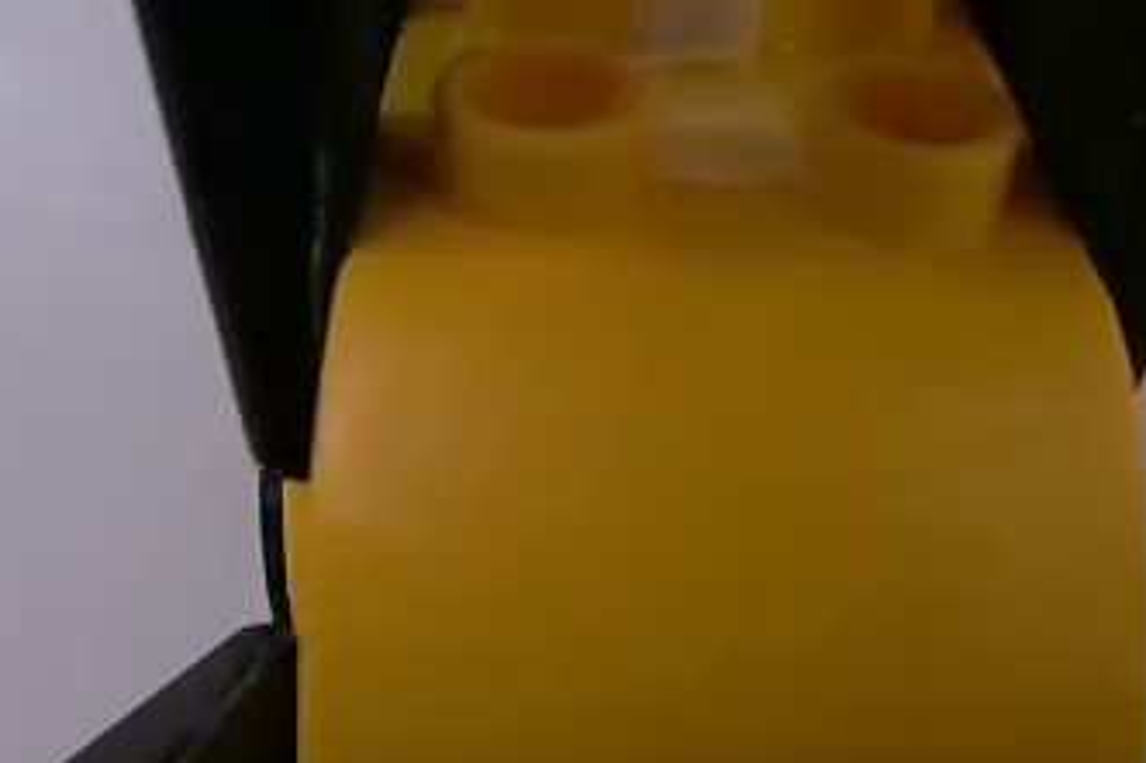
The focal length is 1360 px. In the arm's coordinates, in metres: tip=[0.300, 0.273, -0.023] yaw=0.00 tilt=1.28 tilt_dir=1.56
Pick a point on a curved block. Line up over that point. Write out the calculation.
Curved block: pixel (723, 574)
Going straight down, the gripper lands at: (752, 705)
Gap right in the picture ~ -0.003 m
Gap up in the picture ~ -0.017 m (measured parallel to the ground, though from here the point appears above the landing spot)
Picture right, in the arm's axes = (cos(yaw), sin(yaw)) = (cos(0.00), sin(0.00)) = (1.000, 0.000)
Picture up, in the arm's axes = (-sin(yaw), cos(yaw)) = (0.000, 1.000)
Move = gap right * picture right + gap up * picture up = -0.003 * (1.000, 0.000) + (-0.017) * (0.000, 1.000) = (-0.003, -0.017) m
Target = tip + move = (0.300, 0.273) + (-0.003, -0.017) = (0.297, 0.256) m
Length of the move = sqrt((-0.003)**2 + (-0.017)**2) = 0.017 m
Already lined up (within 0.02 m)? 0.017 < 0.02, so yes
